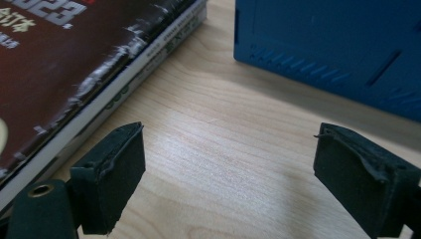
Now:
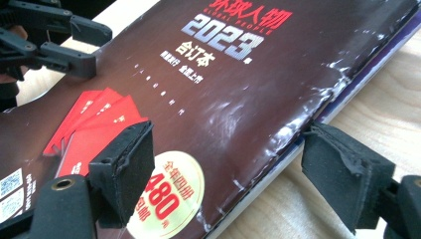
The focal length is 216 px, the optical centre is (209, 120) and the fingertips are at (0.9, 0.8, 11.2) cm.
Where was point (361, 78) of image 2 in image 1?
[155, 39]
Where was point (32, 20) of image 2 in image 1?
out of view
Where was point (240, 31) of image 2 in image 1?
[65, 0]
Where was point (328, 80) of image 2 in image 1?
[125, 39]
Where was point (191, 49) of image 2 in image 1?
[9, 15]
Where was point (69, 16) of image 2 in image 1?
out of view
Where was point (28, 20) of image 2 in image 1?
out of view
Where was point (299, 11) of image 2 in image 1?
out of view
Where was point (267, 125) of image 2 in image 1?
[74, 78]
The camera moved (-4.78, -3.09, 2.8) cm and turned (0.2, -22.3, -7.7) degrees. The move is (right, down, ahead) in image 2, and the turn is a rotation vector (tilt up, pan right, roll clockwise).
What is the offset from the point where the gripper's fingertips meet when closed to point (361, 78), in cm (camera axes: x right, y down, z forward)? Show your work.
In image 1: (155, 39)
Lens distortion: small
Without the rotation = (155, 39) rotated by (-0.2, 22.3, 7.7) degrees = (251, 40)
Parallax in x = 251 - 361 = -110 px
Pixels from centre = 251 - 209 = 42 px
Depth = (focal length · move right - pixels from centre · move ahead) / parallax = (216 · (-4.78) - 42 · 2.8) / (-110) = (-1032.48 - 117.6) / (-110) = -1150.08 / (-110) = 10.5 cm
Right of the camera = (x - centre x) · depth / focal length = (361 - 209) · 10.5 / 216 = 7.4 cm
Down from the camera = (y - centre y) · depth / focal length = (78 - 120) · 10.5 / 216 = -2.0 cm
Offset = (right, down, depth) - fingertips = (7.4, -2.0, 10.5) - (0.9, 0.8, 11.2) = (6.5, -2.8, -0.7) cm
Between the fingers? no
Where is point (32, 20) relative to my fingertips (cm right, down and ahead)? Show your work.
In image 1: out of view, so can't triangulate
Depth ≈ 20.3 cm
Right of the camera ≈ -16.8 cm
Down from the camera ≈ -9.4 cm
Offset = (right, down, depth) - fingertips = (-16.8, -9.4, 20.3) - (0.9, 0.8, 11.2) = (-17.7, -10.2, 9.1) cm
Between the fingers? no
